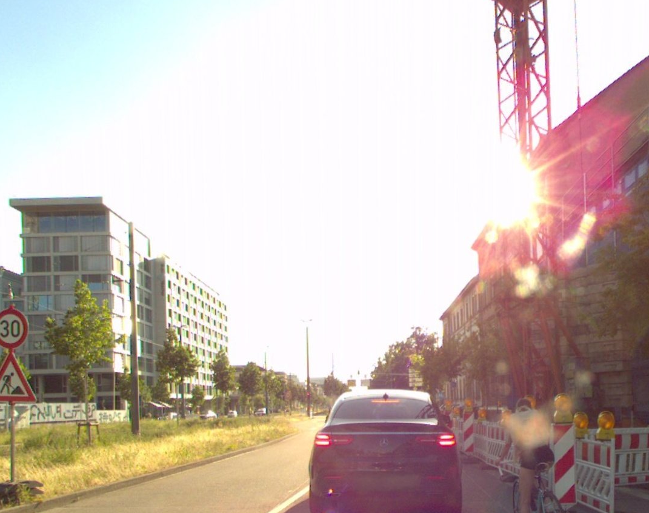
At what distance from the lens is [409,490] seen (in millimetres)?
6517

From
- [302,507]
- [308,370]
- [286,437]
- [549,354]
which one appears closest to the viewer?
[302,507]

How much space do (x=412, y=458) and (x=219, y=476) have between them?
666 cm

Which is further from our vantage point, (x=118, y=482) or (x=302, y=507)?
(x=118, y=482)

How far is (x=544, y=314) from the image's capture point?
14.2 m

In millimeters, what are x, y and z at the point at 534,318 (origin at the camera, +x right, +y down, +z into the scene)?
(5770, 1637, 15607)

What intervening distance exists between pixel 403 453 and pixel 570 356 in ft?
37.6

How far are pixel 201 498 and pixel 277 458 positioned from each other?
7.02 m

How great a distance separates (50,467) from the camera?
1240 centimetres

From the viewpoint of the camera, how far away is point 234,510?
8116mm

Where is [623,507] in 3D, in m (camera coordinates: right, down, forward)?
(4.29, 3.48, 7.49)

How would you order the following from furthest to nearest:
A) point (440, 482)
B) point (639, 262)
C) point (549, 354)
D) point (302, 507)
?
point (549, 354), point (639, 262), point (302, 507), point (440, 482)

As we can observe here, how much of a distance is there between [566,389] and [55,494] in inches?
457

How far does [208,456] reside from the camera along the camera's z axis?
15610 mm

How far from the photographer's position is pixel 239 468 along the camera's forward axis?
13.6m

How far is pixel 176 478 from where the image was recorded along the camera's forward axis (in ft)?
39.0

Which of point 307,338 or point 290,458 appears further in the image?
point 307,338

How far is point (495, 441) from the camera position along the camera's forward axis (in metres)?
12.1

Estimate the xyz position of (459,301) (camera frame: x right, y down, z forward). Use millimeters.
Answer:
(14146, 4676, 60815)

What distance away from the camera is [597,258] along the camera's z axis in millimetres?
12099

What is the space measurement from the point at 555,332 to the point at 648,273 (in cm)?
289

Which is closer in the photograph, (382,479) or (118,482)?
(382,479)

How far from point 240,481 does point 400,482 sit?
17.9 ft
